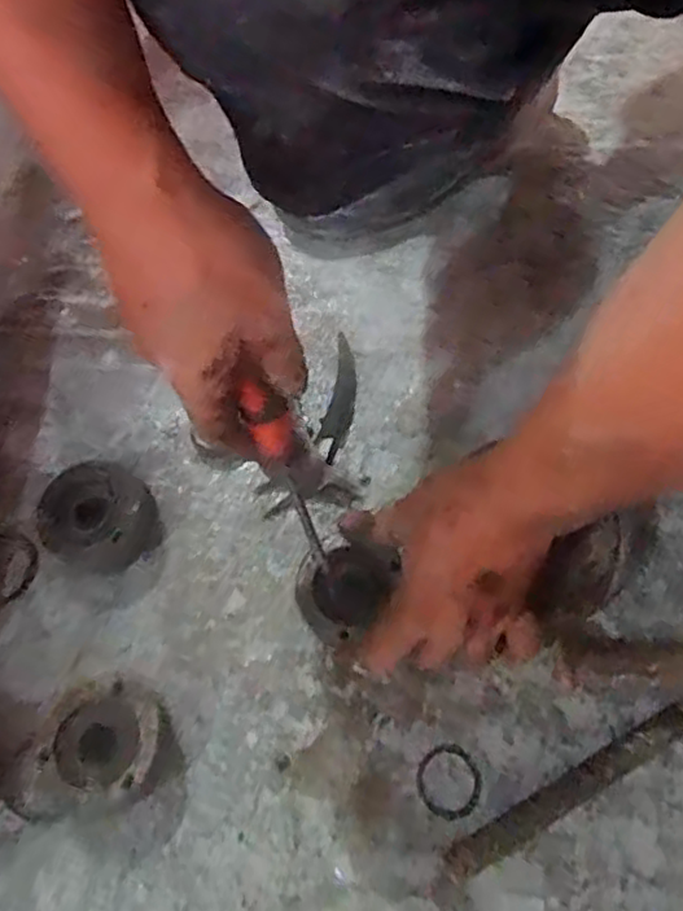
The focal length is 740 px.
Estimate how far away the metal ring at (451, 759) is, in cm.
41.2
